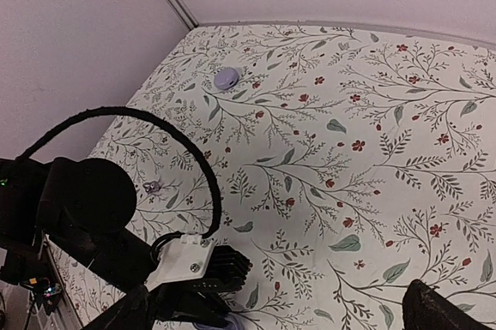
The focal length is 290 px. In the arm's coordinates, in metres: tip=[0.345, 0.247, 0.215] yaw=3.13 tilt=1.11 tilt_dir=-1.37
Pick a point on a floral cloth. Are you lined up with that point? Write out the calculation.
Floral cloth: at (377, 159)
Spot straight below the gripper: (360, 320)
Gap right in the picture ~ 0.046 m
Gap up in the picture ~ 0.179 m
Picture right, in the arm's axes = (cos(yaw), sin(yaw)) = (cos(3.13), sin(3.13)) = (-1.000, 0.012)
Picture up, in the arm's axes = (-sin(yaw), cos(yaw)) = (-0.012, -1.000)
Move = gap right * picture right + gap up * picture up = 0.046 * (-1.000, 0.012) + 0.179 * (-0.012, -1.000) = (-0.048, -0.178) m
Goal = tip + move = (0.345, 0.247) + (-0.048, -0.178) = (0.297, 0.069) m
Distance to move = sqrt((-0.048)**2 + (-0.178)**2) = 0.184 m
Lined up (within 0.02 m)? 0.184 >= 0.02, so no
